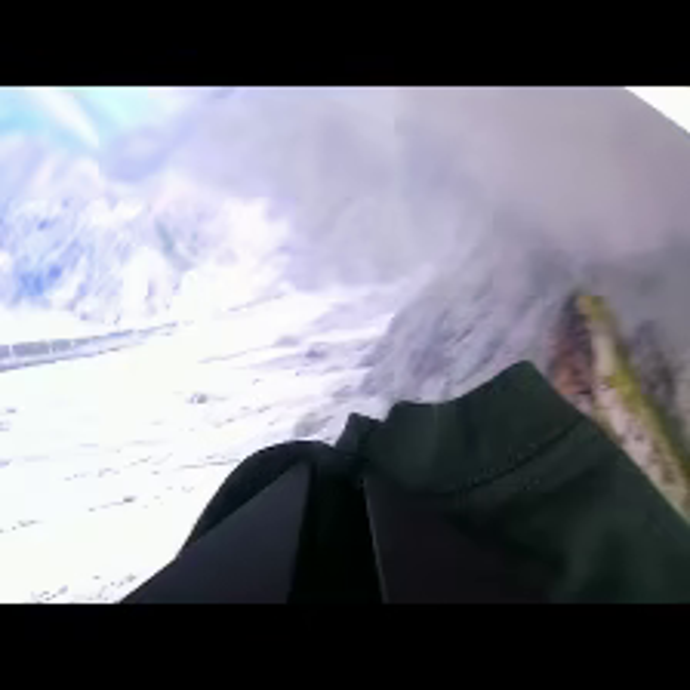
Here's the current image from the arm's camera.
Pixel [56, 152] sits 46.2 centimeters from the camera.
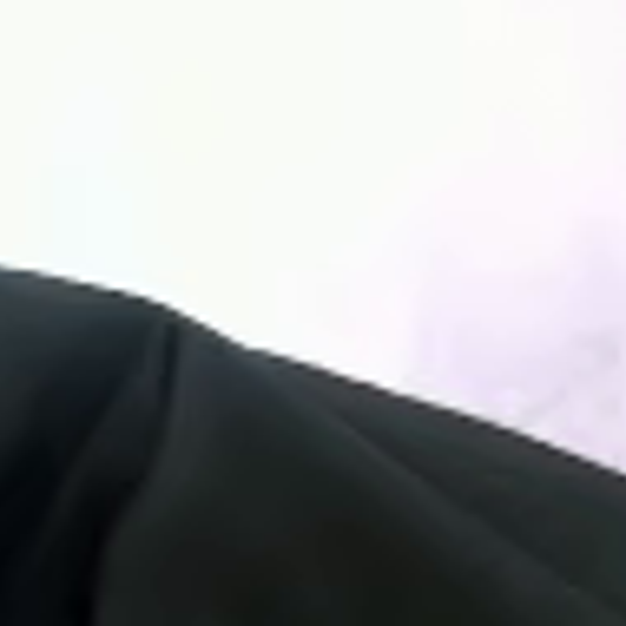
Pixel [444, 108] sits 35.3 centimeters from the camera.
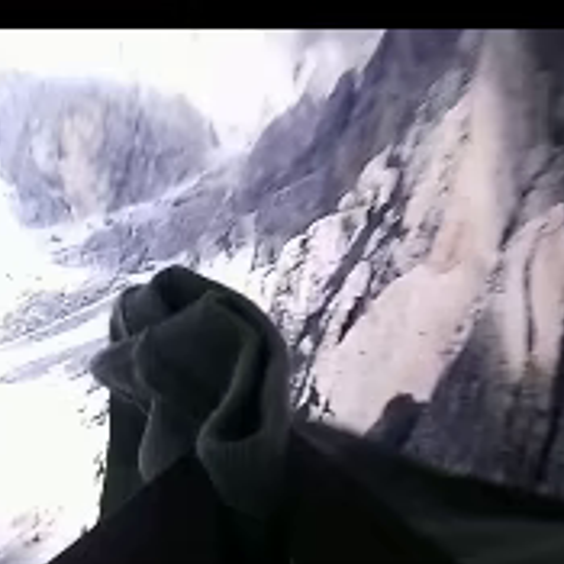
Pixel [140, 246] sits 37.7 centimeters from the camera.
